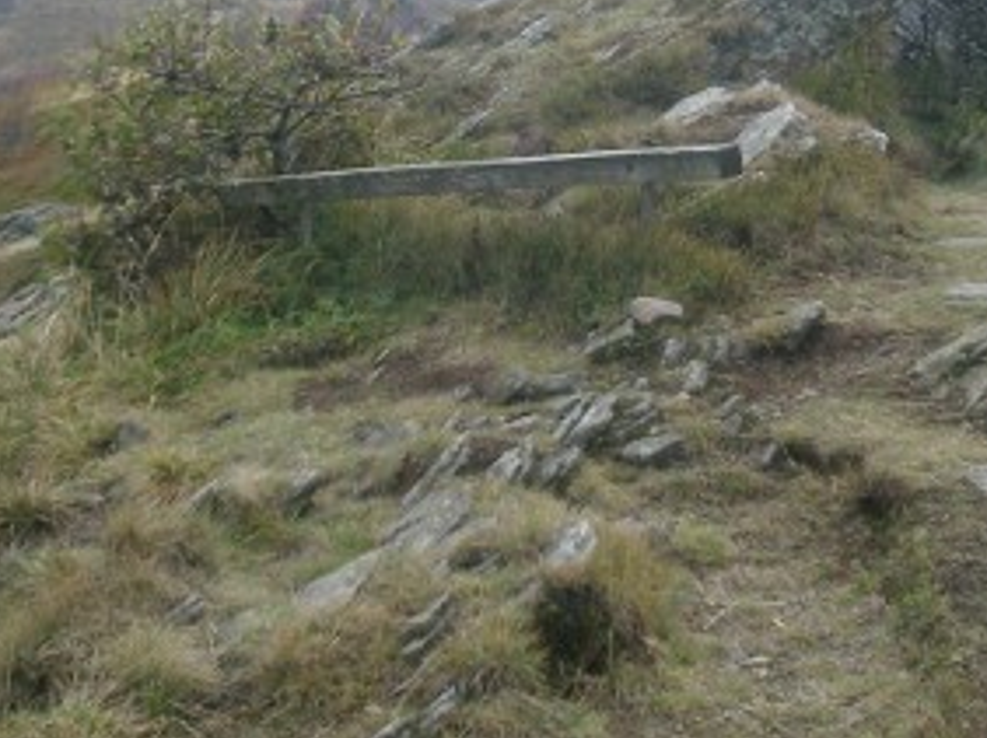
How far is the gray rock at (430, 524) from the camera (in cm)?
521.9
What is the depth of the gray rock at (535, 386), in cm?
662.5
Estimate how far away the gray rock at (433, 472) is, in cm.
574.0
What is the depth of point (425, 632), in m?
4.434
